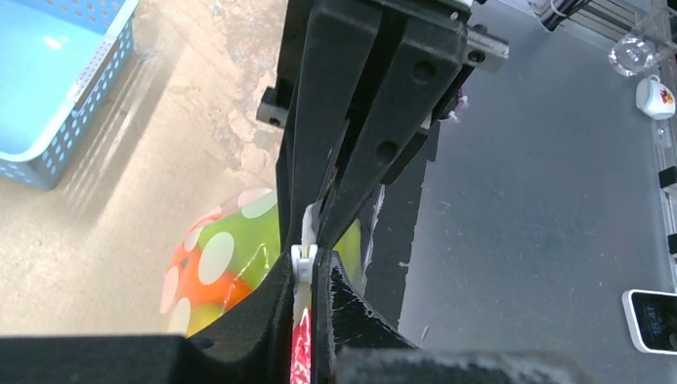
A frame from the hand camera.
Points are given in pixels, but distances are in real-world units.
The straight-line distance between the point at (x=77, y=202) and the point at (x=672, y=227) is 31.3 in.
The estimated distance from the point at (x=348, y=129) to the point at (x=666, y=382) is 23.8 in.
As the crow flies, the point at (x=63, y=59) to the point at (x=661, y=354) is 31.3 in.
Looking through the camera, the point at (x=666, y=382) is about 20.5 in away.
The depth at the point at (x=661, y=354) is 21.1 in.
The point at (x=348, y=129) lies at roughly 6.1 in from the camera.
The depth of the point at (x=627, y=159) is 26.1 in.
